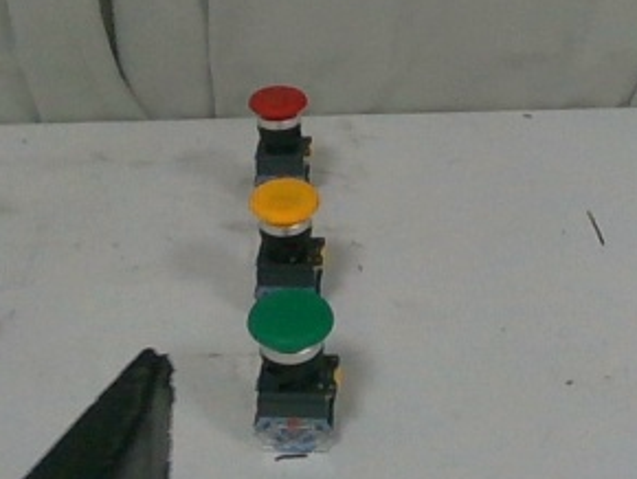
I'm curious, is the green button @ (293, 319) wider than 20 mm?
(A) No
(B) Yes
(B)
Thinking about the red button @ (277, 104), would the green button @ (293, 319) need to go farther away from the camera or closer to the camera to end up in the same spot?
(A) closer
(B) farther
(B)
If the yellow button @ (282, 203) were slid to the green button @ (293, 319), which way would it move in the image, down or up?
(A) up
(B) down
(B)
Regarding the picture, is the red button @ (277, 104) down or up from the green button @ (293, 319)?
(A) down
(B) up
(B)
